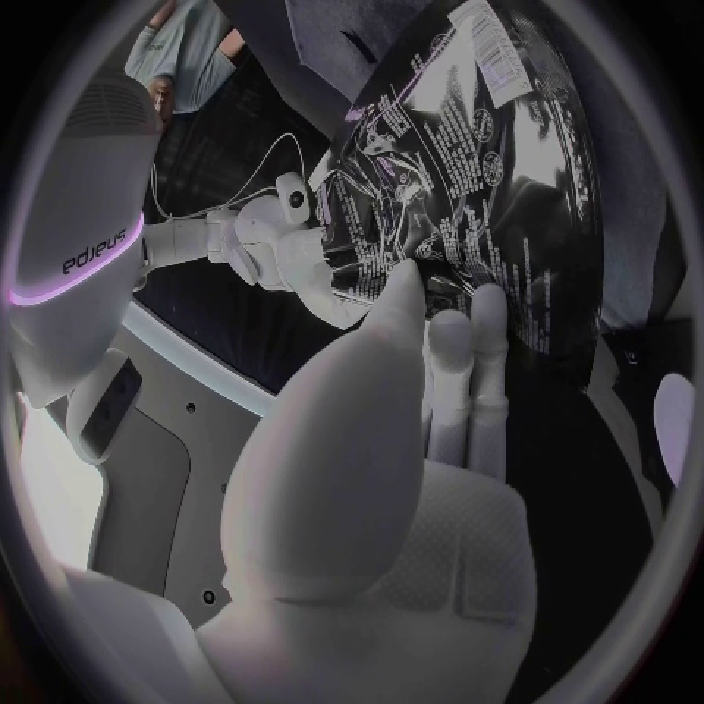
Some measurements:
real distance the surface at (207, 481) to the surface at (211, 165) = 1.79 m
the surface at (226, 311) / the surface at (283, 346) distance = 0.54 m
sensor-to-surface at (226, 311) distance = 1.40 m
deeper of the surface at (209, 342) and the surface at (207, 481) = The surface at (209, 342)
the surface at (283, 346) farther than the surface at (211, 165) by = 0.78 m
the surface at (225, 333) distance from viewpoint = 1.48 m
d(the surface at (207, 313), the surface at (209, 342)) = 0.23 m
